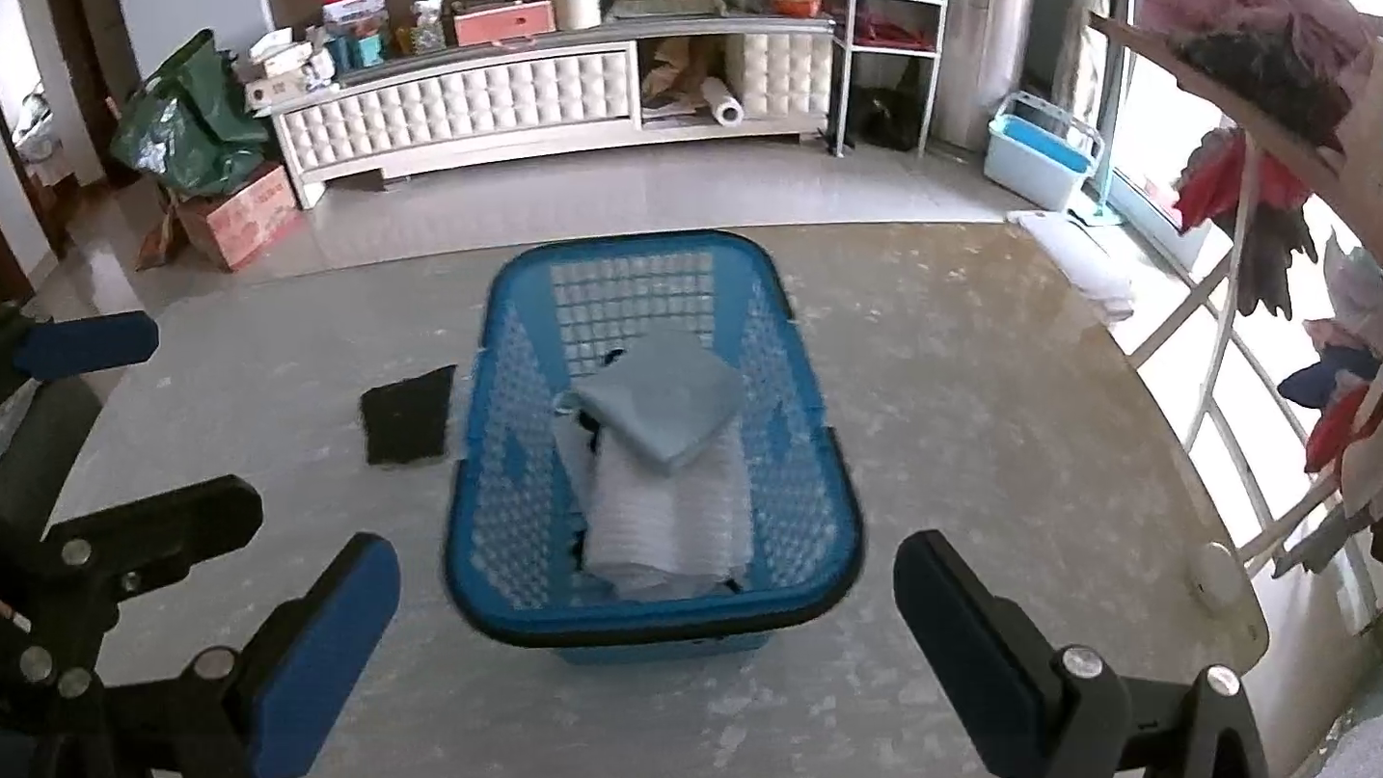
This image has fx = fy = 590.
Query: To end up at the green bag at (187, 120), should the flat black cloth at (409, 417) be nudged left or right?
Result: Left
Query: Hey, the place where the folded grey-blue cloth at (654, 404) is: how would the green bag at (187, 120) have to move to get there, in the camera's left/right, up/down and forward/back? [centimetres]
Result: Right by 128.3 centimeters, down by 70.7 centimeters and back by 85.8 centimeters
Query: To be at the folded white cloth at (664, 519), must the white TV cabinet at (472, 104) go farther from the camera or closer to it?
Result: Closer
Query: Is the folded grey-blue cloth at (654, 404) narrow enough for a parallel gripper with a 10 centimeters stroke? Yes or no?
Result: Yes
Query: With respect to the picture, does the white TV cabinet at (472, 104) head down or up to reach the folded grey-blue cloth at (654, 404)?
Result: Down
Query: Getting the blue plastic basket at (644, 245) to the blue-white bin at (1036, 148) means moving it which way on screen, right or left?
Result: Right
